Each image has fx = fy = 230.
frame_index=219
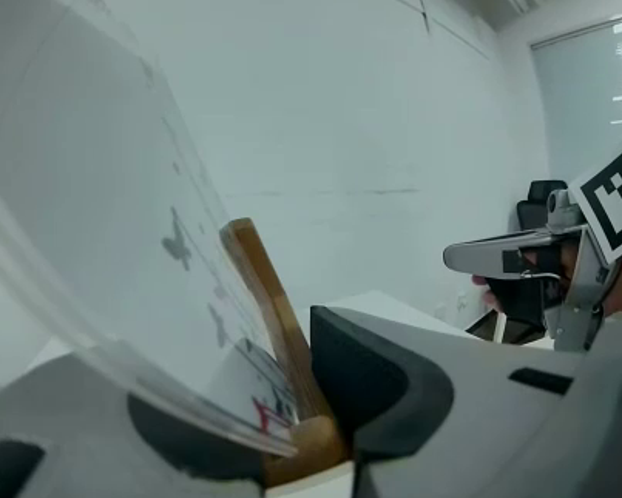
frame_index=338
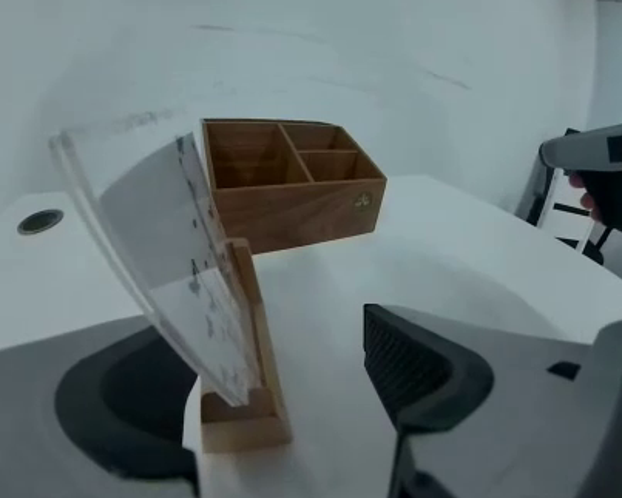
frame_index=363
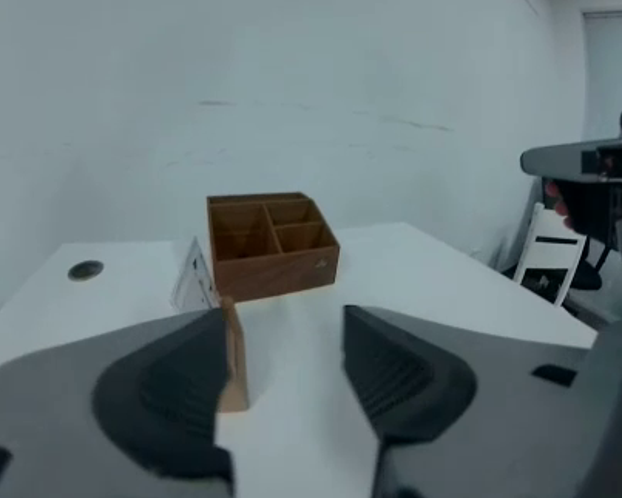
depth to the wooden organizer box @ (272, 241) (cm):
37
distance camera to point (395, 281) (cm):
45
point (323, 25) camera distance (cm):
51
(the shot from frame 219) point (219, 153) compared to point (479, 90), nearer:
point (219, 153)
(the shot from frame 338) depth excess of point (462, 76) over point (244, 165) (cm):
41
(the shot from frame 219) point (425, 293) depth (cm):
124
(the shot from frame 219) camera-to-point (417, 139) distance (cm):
101
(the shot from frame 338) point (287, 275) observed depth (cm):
23
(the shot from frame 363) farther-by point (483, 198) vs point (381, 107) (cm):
48
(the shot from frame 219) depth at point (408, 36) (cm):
88
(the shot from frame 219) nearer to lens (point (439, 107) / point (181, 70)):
point (181, 70)
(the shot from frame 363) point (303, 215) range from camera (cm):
46
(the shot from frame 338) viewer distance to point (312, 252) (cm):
27
